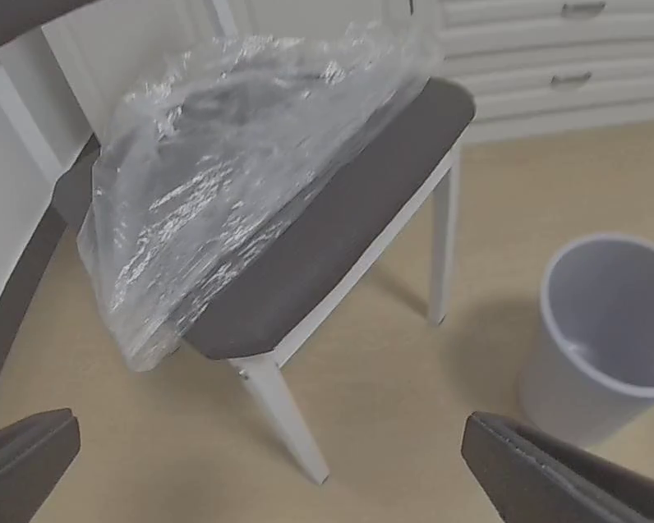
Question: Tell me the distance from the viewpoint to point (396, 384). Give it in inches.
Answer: Maybe 27.1 in.

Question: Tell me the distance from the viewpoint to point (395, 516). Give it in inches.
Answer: Maybe 22.0 in.

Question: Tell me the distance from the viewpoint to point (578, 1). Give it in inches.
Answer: Maybe 30.1 in.

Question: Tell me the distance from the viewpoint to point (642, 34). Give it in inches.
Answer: Maybe 32.2 in.

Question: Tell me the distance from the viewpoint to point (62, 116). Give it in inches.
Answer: Maybe 42.9 in.

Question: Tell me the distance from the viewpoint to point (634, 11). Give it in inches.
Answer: Maybe 30.7 in.

